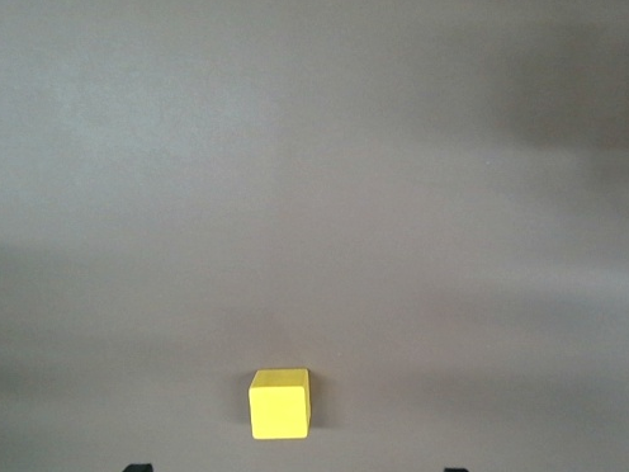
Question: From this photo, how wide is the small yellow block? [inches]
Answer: 2.1

